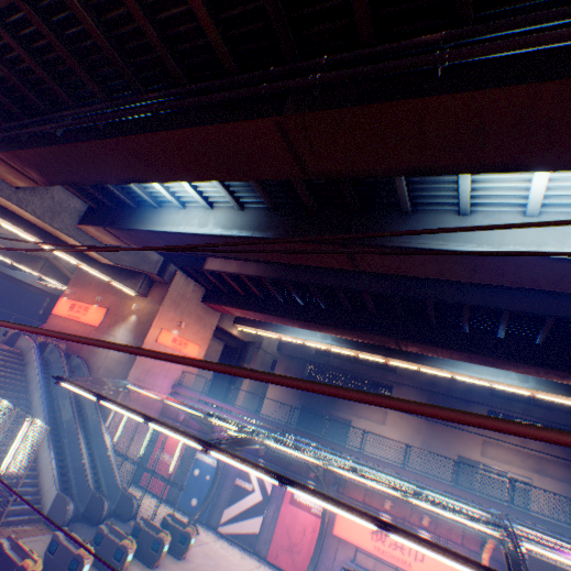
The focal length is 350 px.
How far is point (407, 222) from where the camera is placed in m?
11.6

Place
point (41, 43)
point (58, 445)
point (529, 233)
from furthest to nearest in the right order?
point (58, 445) → point (41, 43) → point (529, 233)

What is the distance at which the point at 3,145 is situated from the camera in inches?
591

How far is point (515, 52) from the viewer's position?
5.62 meters

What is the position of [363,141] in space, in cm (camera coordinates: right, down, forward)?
(175, -321, 777)

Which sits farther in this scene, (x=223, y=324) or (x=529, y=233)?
(x=223, y=324)

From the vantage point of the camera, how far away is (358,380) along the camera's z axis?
143 ft

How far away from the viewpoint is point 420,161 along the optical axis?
7748 millimetres

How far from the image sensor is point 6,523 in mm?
15325

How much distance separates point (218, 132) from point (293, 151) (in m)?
2.03

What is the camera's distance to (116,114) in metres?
10.8

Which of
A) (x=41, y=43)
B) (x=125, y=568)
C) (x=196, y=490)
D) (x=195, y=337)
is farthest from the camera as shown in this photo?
(x=195, y=337)

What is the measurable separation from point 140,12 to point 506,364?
21.6 m

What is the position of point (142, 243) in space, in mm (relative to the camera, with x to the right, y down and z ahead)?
(-7959, -2341, 19892)

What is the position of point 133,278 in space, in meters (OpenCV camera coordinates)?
(-10.93, -0.48, 25.77)

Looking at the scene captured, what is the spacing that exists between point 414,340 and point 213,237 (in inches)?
518

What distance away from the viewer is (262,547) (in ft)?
66.2

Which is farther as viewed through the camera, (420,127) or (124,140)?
(124,140)

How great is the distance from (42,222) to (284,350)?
112 feet

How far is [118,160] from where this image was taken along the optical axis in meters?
12.1

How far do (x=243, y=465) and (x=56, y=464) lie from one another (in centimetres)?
1490

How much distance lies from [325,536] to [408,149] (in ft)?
62.9

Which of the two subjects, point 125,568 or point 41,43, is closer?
point 41,43
